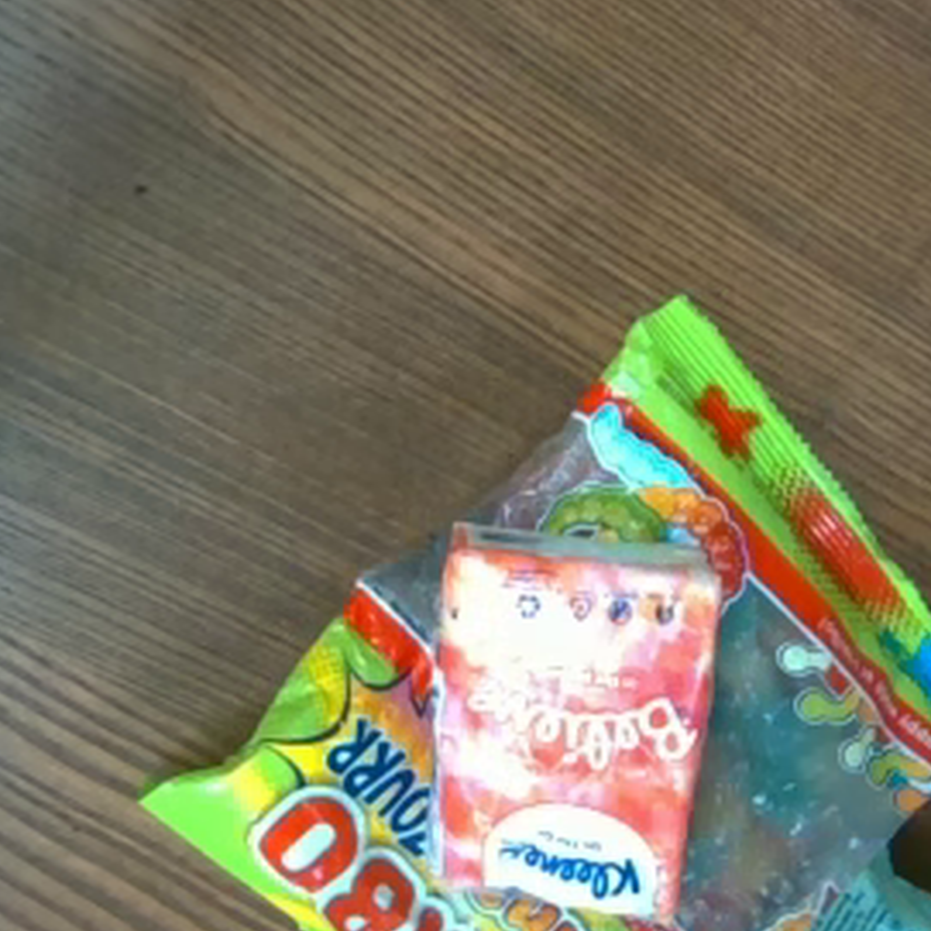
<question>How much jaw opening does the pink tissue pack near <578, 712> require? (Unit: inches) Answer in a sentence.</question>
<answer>The physical width of the pink tissue pack near <578, 712> comes out to 2.0 in.</answer>
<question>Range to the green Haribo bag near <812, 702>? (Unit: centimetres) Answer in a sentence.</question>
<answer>Measured from the camera, the green Haribo bag near <812, 702> is 23.7 cm away.</answer>
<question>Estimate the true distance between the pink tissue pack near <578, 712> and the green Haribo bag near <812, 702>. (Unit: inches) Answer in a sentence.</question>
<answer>Taking depth into account, the pink tissue pack near <578, 712> and the green Haribo bag near <812, 702> are 2.4 in apart.</answer>
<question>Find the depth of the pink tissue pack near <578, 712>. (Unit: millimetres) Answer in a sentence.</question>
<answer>Relative to the camera, the pink tissue pack near <578, 712> sits at a depth of 210 mm.</answer>
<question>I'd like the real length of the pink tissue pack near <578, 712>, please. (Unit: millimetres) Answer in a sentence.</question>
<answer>In real life, the pink tissue pack near <578, 712> is about 72 mm long.</answer>
